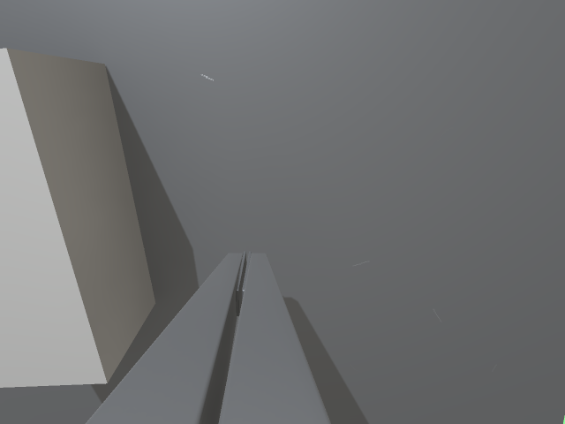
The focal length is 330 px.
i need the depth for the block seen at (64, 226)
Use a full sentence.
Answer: From where the picture was taken, the block seen at (64, 226) is about 88 millimetres away.
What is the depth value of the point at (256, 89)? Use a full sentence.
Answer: Relative to the camera, the point at (256, 89) sits at a depth of 115 millimetres.
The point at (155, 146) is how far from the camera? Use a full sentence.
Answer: From where the picture was taken, the point at (155, 146) is about 122 millimetres away.
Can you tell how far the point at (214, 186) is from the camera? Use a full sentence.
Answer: From the look of it, the point at (214, 186) is 127 millimetres from the camera.
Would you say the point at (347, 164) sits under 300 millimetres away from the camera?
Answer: yes
